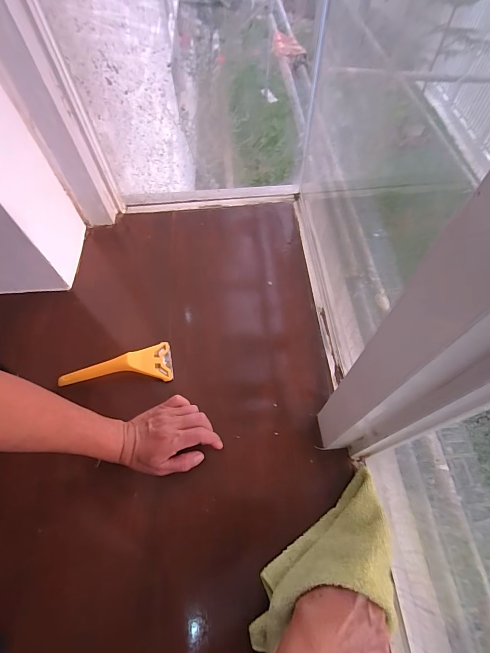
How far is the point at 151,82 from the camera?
1.540 ft

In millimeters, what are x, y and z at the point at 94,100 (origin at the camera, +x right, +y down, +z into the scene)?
(-226, -338, 486)

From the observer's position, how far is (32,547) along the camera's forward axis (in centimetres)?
60.9

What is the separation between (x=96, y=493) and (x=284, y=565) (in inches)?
19.89

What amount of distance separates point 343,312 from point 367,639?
33.2cm

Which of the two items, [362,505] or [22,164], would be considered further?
[22,164]

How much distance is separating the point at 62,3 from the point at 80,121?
0.135m

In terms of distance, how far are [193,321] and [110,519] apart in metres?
0.452

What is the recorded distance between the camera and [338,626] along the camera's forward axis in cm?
26.0

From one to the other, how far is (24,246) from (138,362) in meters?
0.236

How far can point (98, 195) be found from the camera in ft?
1.860

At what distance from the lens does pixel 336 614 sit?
26.3cm

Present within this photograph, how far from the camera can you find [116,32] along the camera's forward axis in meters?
0.415

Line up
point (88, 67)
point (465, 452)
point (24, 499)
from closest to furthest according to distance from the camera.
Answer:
1. point (88, 67)
2. point (24, 499)
3. point (465, 452)

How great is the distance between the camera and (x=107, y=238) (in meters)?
0.620

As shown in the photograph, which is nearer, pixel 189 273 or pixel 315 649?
pixel 315 649

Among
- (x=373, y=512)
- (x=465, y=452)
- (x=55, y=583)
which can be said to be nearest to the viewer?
(x=373, y=512)

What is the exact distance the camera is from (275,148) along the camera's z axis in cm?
57.5

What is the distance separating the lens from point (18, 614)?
53.8 cm

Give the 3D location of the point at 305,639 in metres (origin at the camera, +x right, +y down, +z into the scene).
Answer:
(0.048, 0.244, 0.253)

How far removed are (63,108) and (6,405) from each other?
16.75 inches

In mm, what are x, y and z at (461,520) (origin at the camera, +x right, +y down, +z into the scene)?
(588, 525, 878)
